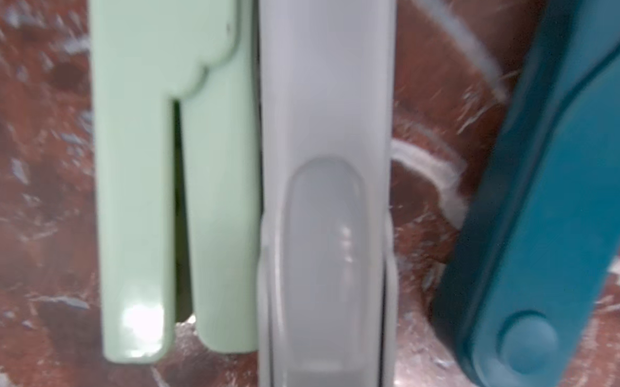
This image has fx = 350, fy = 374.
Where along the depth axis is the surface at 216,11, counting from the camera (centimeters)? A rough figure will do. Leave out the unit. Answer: 8
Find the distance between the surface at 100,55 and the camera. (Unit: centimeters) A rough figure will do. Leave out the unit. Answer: 8
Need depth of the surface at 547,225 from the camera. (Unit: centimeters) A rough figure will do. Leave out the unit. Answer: 9
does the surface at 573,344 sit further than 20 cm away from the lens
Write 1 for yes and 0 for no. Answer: 0
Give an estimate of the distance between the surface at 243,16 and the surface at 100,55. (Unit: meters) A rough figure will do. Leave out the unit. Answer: 0.03
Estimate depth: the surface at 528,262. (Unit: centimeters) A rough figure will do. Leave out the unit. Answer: 9
